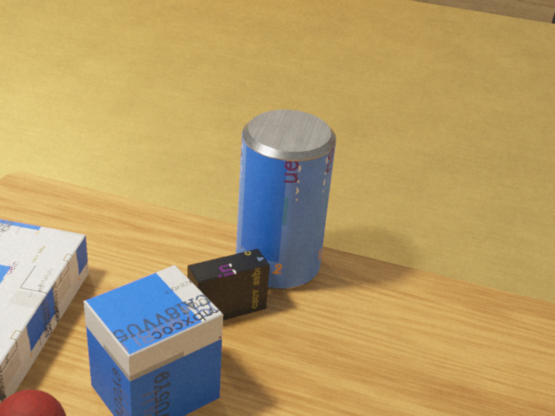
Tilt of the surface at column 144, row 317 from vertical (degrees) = 90
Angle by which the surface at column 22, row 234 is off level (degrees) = 0
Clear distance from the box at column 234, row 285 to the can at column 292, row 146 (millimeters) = 5
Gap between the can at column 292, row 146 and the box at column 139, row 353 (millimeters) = 85
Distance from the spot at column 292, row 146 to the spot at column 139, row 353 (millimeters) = 179
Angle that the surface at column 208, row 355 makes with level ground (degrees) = 90
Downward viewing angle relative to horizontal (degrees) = 35
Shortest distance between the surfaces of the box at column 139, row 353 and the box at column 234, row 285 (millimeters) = 24
